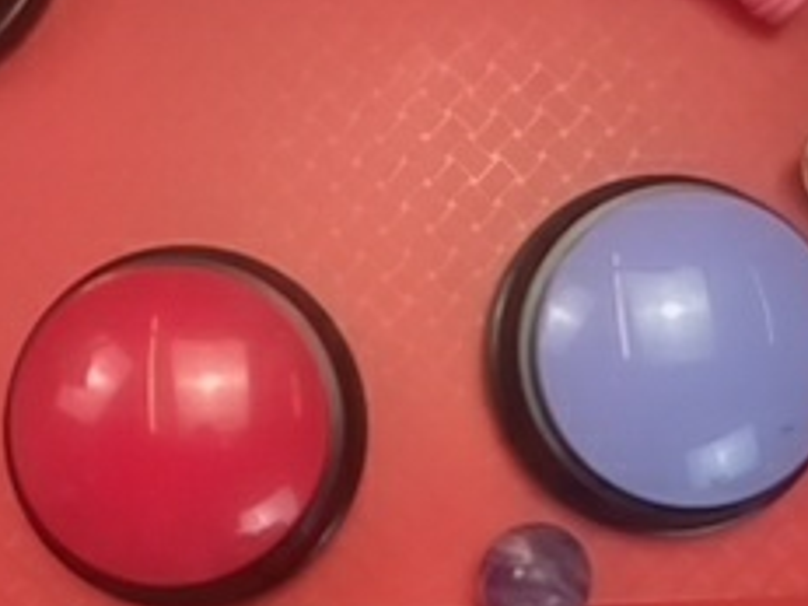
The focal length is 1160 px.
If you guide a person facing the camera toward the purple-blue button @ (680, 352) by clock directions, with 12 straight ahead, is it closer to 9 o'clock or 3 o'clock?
9 o'clock
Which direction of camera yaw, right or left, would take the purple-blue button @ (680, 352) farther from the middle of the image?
left
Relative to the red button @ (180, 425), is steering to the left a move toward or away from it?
toward
